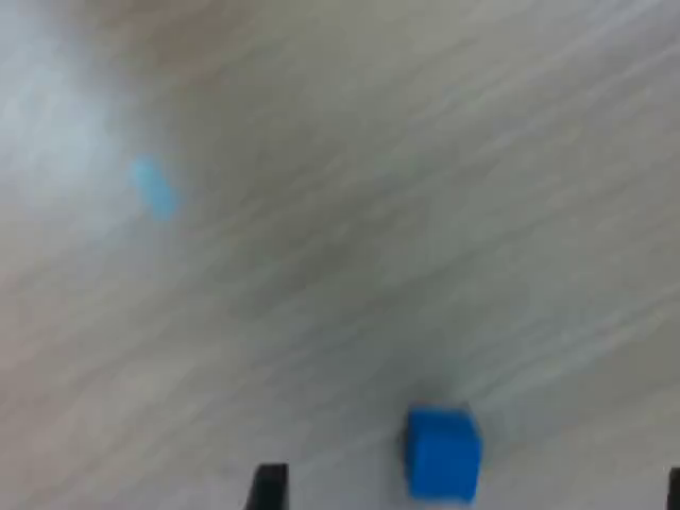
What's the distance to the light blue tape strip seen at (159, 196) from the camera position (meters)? ~0.256 m
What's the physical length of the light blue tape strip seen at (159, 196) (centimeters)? ~2.5 cm
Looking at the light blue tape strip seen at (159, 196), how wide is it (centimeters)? ~1.2 cm
